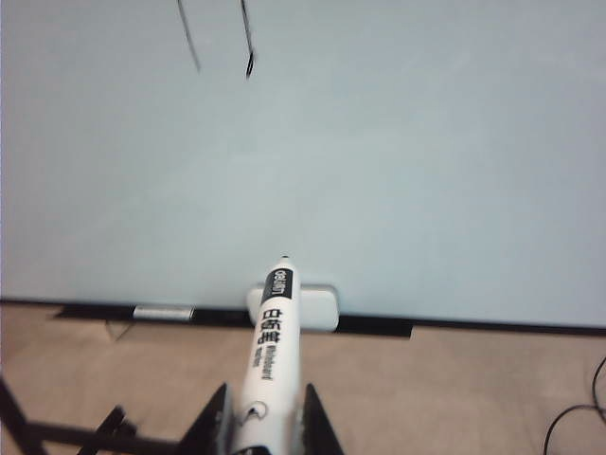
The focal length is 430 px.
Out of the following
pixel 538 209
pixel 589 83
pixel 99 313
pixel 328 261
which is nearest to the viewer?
pixel 589 83

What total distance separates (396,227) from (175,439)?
1123 mm

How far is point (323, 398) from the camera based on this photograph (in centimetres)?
134.8

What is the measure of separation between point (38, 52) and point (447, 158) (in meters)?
0.521

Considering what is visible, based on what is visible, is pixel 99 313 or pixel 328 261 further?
pixel 99 313

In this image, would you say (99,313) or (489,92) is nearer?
(489,92)

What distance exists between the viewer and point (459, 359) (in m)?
1.400

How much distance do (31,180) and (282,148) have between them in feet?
1.328

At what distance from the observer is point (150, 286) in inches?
26.82

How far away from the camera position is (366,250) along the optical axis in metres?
0.547

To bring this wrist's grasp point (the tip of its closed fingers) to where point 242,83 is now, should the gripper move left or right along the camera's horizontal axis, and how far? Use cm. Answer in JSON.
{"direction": "left", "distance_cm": 6.6}

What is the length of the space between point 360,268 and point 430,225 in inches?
4.28

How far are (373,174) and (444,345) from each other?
1.144m

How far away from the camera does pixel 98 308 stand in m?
0.724

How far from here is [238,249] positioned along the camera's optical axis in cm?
60.2

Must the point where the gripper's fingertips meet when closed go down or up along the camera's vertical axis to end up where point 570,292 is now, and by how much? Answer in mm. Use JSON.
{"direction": "down", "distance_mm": 40}

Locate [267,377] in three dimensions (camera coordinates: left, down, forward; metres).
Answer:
(0.009, 0.034, 0.097)

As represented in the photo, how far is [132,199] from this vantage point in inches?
24.07

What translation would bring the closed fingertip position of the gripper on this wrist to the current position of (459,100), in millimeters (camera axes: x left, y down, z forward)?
(-163, -165, 345)

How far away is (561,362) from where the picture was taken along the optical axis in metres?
1.323

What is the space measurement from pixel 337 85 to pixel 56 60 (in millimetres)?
362

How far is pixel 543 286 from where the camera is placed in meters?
0.506

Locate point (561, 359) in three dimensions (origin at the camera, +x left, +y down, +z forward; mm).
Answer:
(-779, 411, 1330)

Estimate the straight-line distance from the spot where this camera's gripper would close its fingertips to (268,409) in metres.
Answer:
0.008

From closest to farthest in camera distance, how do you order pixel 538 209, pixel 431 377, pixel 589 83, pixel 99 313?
pixel 589 83
pixel 538 209
pixel 99 313
pixel 431 377

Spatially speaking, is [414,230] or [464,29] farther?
[414,230]

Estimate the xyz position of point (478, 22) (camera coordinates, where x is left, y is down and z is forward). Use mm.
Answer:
(-160, -191, 407)
